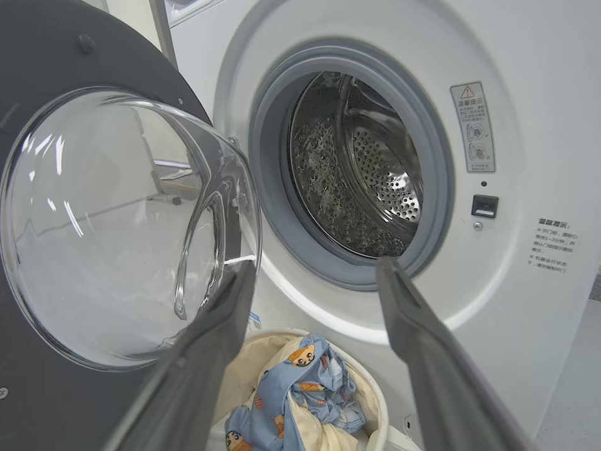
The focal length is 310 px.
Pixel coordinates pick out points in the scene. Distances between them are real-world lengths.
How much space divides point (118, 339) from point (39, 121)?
0.739ft

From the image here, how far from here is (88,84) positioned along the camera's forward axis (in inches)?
11.66

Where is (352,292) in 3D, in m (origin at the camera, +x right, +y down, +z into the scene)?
(0.084, 0.108, 0.494)

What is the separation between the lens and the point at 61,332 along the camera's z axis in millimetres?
282

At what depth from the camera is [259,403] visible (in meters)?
0.461

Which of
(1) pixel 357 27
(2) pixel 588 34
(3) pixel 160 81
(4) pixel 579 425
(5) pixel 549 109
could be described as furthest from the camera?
(4) pixel 579 425

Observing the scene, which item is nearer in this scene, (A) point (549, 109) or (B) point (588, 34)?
(B) point (588, 34)

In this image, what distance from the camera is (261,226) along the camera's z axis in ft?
1.900

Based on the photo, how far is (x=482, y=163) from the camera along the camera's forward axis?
28.8 cm

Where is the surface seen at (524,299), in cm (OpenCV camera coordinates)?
(21.9, 7.2, 28.7)

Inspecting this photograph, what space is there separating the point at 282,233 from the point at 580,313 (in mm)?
417

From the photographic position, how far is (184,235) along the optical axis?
1.381ft

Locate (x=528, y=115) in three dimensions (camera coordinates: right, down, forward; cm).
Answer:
(18.4, -8.9, 23.5)

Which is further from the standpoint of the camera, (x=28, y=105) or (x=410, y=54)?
(x=410, y=54)

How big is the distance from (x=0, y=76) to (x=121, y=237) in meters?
0.170

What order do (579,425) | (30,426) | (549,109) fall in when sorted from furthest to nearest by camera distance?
1. (579,425)
2. (30,426)
3. (549,109)

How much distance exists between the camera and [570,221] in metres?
0.239

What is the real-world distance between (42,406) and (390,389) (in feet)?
1.434

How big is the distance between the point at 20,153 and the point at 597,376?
1018 millimetres

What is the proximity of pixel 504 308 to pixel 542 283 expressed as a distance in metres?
0.048

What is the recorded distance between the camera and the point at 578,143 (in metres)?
0.219

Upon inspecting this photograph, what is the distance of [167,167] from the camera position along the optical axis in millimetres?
385

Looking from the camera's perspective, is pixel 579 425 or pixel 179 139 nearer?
pixel 179 139
